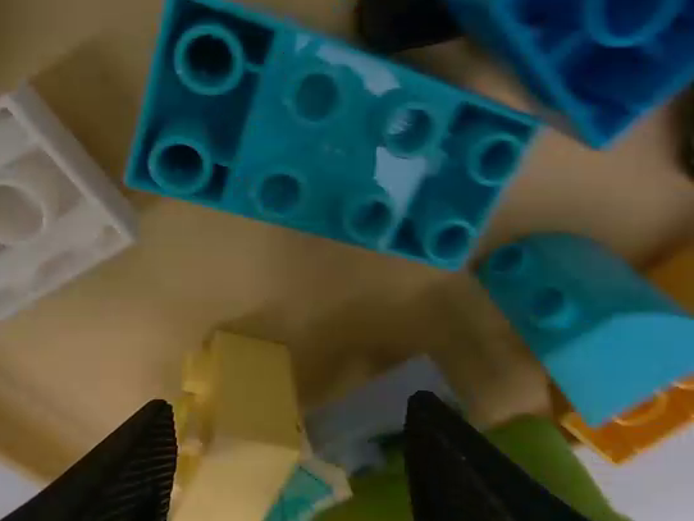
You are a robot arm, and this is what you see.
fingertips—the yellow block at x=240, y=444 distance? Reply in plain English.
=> The yellow block at x=240, y=444 lies roughly 17 mm from the fingertips.
